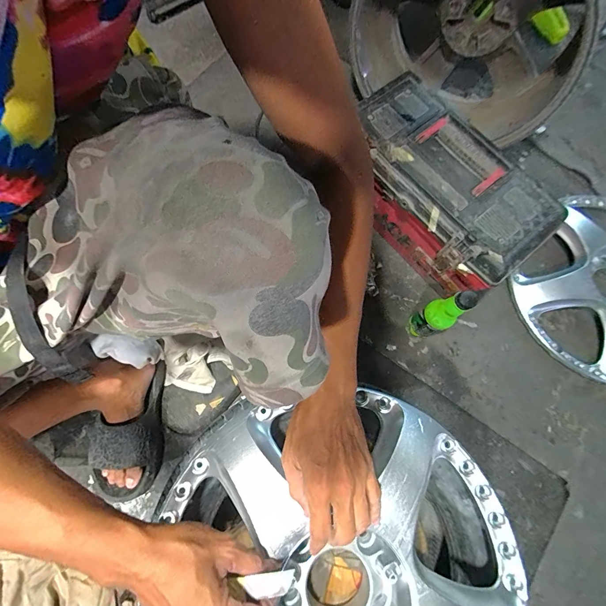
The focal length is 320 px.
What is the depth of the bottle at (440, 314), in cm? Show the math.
Edges: (408, 331), (482, 294)
True span ~ 15.2 cm
Span in the image = sqrt((482 - 408)**2 + (331 - 294)**2) = 83 px
Distance from the camera = focal length * true span / span in the image = 320 * 15.2 / 83 = 58.6 cm
